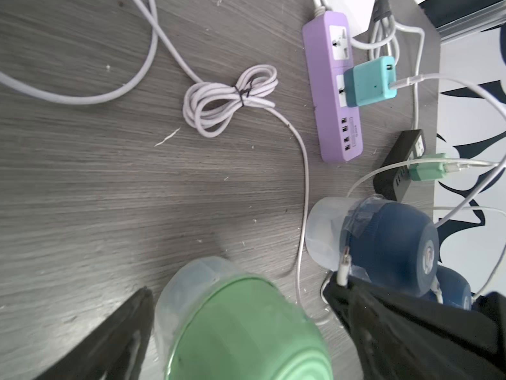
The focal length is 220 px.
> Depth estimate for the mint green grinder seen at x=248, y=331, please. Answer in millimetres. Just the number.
102
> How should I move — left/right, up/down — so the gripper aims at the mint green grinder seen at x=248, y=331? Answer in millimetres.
right 1, down 18
